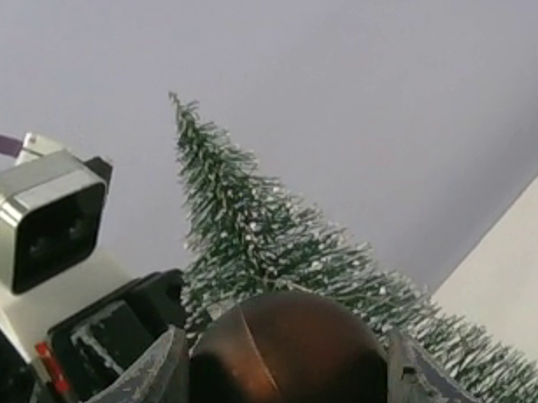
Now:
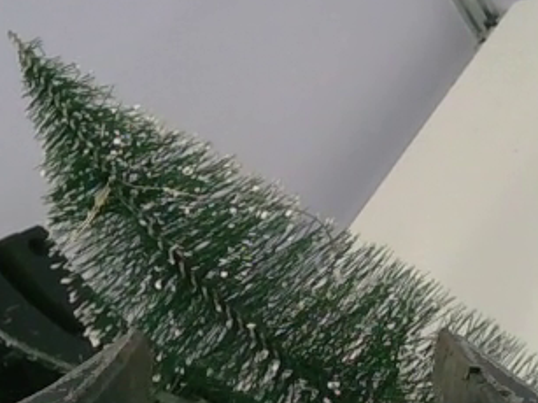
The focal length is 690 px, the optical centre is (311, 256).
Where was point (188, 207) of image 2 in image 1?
moved
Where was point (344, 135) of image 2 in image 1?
[491, 134]
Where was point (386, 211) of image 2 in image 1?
[528, 219]
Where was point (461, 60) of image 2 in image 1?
out of view
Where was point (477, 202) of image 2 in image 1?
out of view
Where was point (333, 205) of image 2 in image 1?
[474, 205]
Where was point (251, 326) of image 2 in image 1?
moved
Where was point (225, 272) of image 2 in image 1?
moved
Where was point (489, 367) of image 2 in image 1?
on the gripper
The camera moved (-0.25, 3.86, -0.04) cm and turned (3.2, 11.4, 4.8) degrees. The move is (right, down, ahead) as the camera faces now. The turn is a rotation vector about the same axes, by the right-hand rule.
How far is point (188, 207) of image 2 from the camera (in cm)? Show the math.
In image 1: it moved, so can't triangulate
Depth ≈ 20.1 cm
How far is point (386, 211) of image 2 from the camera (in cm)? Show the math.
In image 1: (528, 219)
Lens distortion: small
Corrected for the turn = (528, 219) rotated by (-3.2, -11.4, -4.8) degrees = (382, 247)
Shift in y = 247 − 211 = 36 px
Pixels from centre = 247 − 256 = -9 px
Depth = (focal length × move down − pixels from centre × move ahead) ÷ shift = (690 × 3.86 − (-9) × (-0.04)) ÷ 36 = (2663.4 − 0.36) ÷ 36 = 2663.04 ÷ 36 = 74.0 cm
